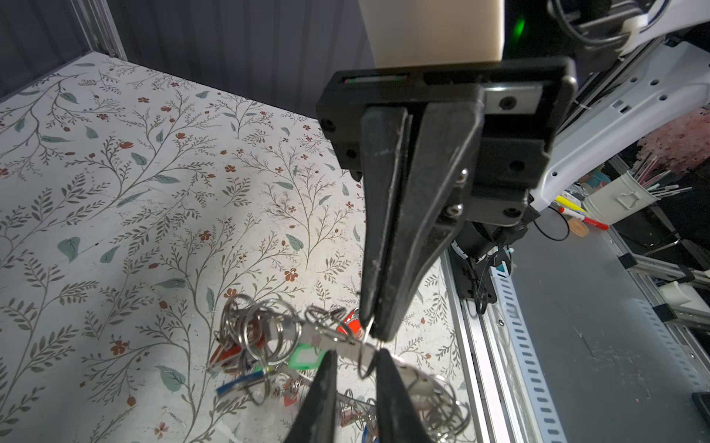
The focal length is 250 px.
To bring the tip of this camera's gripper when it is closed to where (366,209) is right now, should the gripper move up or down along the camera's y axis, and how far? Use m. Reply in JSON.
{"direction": "up", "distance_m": 0.055}

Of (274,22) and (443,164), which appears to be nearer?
(443,164)

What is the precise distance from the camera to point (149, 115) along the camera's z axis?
432 millimetres

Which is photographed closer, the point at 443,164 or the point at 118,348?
the point at 443,164

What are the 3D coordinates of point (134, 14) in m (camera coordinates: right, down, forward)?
(-0.439, -0.384, 0.494)

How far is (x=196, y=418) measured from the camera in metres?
0.235

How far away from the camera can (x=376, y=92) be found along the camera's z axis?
107 mm

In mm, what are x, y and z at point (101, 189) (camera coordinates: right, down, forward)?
(-340, -41, 333)

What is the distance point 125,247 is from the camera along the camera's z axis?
11.84 inches

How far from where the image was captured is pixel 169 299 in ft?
0.932

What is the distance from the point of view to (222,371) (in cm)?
25.9

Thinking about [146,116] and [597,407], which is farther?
[146,116]

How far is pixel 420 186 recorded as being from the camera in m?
0.087

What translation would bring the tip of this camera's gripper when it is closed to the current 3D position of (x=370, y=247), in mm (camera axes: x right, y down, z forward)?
(6, -42, -5)

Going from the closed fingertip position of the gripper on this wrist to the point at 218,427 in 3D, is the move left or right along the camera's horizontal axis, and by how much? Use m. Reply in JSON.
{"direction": "left", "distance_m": 0.129}

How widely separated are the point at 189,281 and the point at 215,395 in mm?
123

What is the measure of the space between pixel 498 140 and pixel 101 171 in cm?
48.2

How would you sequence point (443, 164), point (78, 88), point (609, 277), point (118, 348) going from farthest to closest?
point (609, 277) > point (78, 88) > point (118, 348) > point (443, 164)

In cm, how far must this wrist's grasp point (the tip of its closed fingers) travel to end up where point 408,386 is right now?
2.8

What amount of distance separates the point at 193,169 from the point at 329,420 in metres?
0.430

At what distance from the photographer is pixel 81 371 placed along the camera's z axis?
0.756ft

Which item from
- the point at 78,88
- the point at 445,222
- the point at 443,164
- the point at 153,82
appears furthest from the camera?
the point at 153,82

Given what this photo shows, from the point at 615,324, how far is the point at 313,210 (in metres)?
0.605

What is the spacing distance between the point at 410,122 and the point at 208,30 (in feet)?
2.007

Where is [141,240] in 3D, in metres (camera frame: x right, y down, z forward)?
(-0.267, 0.023, 0.311)

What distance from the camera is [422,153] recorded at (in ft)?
0.294

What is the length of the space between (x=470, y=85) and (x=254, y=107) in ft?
1.769
